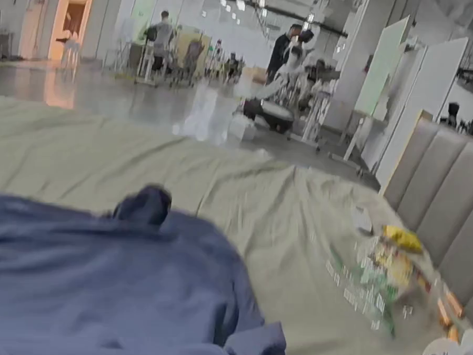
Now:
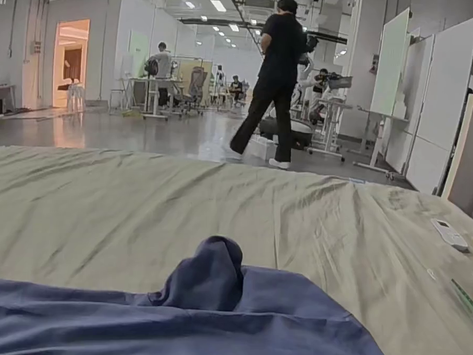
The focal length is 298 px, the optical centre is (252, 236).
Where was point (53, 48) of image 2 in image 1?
[58, 1]
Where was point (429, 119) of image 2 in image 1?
[403, 124]
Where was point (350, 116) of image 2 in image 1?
[335, 109]
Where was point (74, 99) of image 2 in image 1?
[70, 54]
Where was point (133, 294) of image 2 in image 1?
[94, 213]
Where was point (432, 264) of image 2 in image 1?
[327, 234]
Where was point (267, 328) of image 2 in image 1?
[173, 241]
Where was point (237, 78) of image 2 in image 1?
[234, 55]
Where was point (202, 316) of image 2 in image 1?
[133, 230]
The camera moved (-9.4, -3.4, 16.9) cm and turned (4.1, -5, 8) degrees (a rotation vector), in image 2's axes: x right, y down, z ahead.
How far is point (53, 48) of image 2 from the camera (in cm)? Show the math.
Same point in image 1: (58, 1)
Lens distortion: too large to triangulate
Estimated depth ≈ 524.9 cm
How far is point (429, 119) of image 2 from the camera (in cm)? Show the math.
Same point in image 1: (403, 124)
Lens distortion: too large to triangulate
Estimated depth ≈ 251.6 cm
